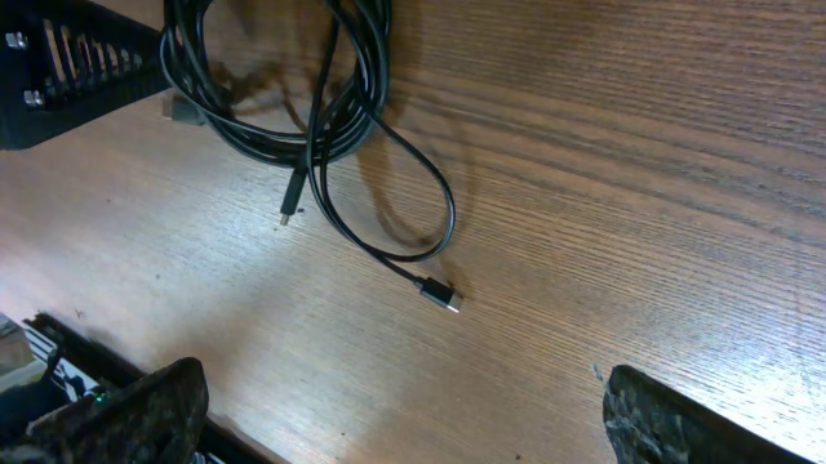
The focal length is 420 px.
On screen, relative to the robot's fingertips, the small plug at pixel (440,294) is higher.
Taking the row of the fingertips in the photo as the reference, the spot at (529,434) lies below it.
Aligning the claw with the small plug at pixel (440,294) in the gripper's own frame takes 0.016 meters right and 0.052 meters down.
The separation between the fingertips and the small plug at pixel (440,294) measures 0.128 meters.
